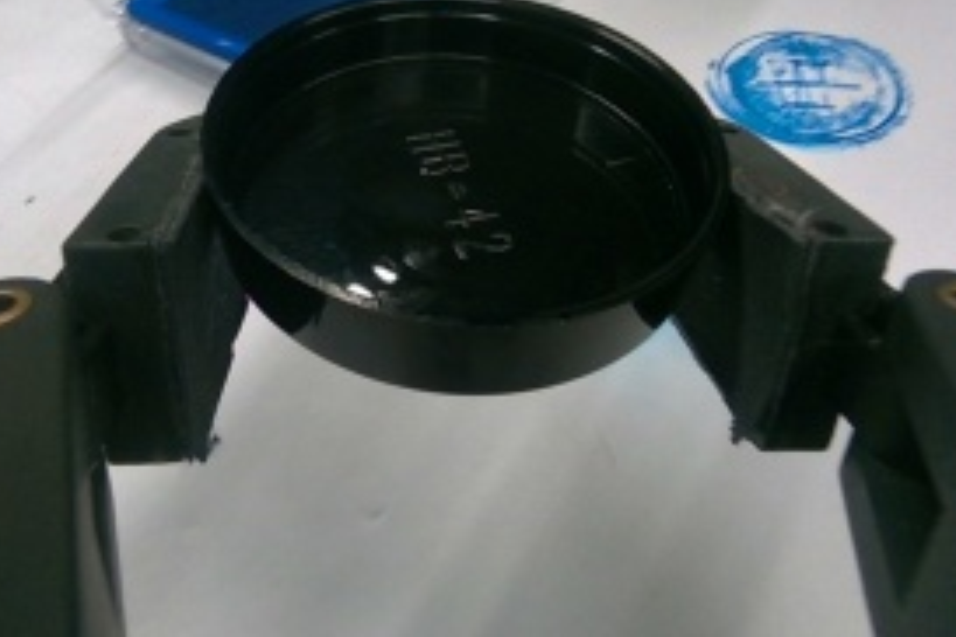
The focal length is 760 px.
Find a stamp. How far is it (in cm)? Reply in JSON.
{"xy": [810, 85], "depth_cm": 19.5}
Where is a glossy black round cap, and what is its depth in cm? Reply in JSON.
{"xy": [463, 155], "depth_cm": 10.6}
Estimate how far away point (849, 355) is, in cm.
7.4
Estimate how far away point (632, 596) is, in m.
0.130
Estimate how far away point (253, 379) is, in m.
0.165
